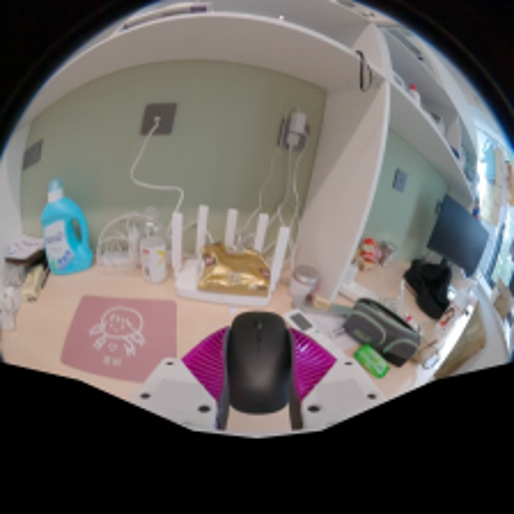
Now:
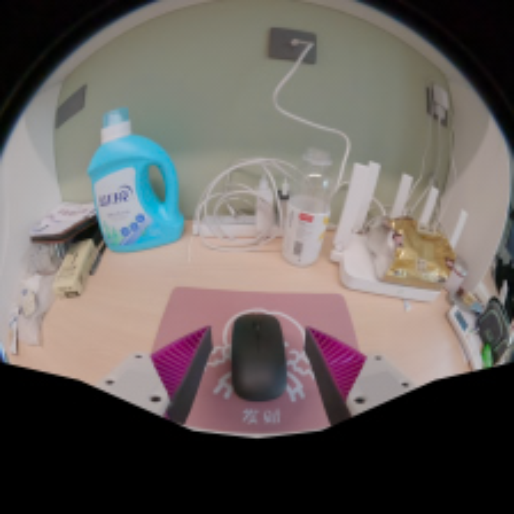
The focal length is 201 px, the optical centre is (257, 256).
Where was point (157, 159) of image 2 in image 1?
[76, 216]
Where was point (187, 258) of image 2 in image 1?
[92, 279]
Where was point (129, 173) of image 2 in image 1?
[61, 224]
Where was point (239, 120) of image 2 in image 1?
[122, 185]
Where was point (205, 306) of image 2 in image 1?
[96, 305]
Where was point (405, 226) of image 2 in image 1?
[215, 249]
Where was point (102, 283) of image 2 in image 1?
[48, 293]
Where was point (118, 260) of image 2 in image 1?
[56, 279]
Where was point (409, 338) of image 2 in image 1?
hidden
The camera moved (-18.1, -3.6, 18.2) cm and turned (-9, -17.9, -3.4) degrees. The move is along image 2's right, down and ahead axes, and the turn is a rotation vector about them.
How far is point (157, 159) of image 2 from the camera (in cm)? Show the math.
In image 1: (76, 216)
Lens distortion: too large to triangulate
Depth ≈ 27.4 cm
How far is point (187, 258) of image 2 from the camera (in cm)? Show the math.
In image 1: (92, 279)
Lens distortion: too large to triangulate
Depth ≈ 34.2 cm
